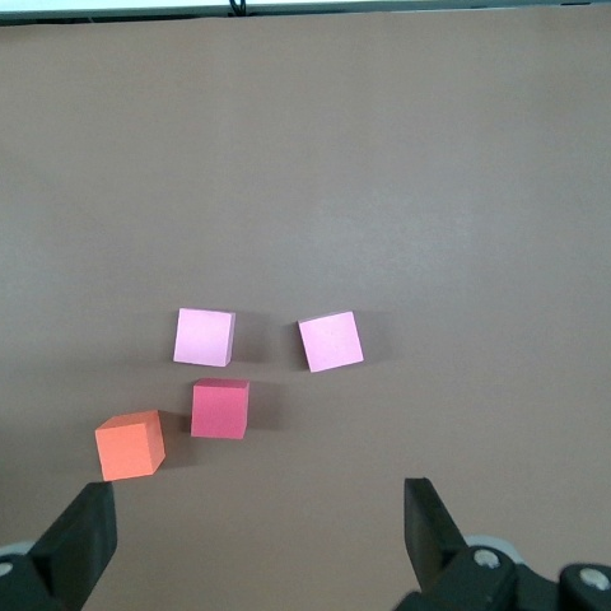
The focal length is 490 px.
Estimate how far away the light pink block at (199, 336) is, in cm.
57.2
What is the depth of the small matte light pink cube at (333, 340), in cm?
56.3
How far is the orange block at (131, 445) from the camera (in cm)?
55.8
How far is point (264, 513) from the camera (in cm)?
63.4
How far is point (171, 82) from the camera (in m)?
0.614
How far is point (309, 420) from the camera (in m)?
0.629
